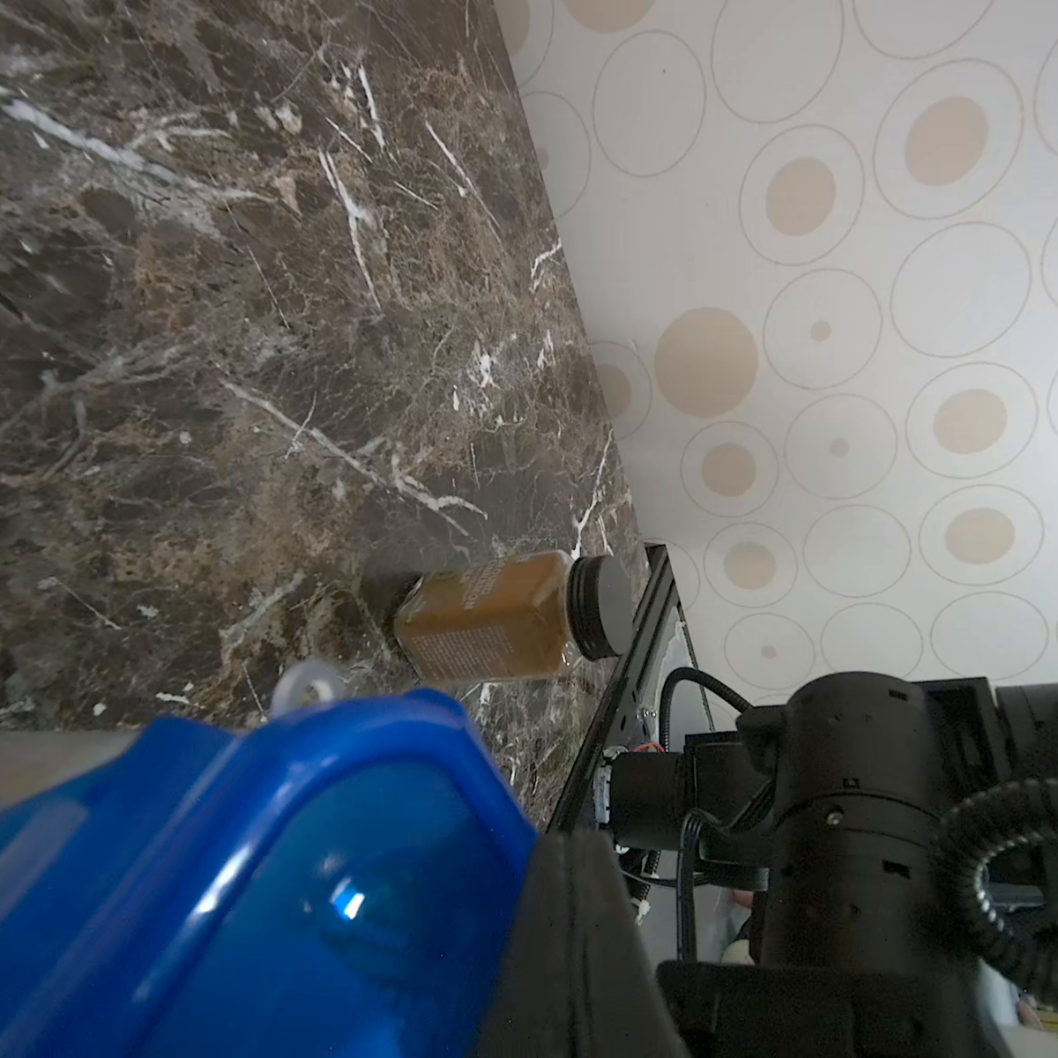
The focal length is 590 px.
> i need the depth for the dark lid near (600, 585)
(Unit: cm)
24.7 cm.
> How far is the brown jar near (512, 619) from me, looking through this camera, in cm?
25.6 cm.
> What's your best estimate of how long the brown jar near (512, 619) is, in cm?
11.1 cm.
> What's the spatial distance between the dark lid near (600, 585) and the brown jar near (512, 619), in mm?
41 mm.
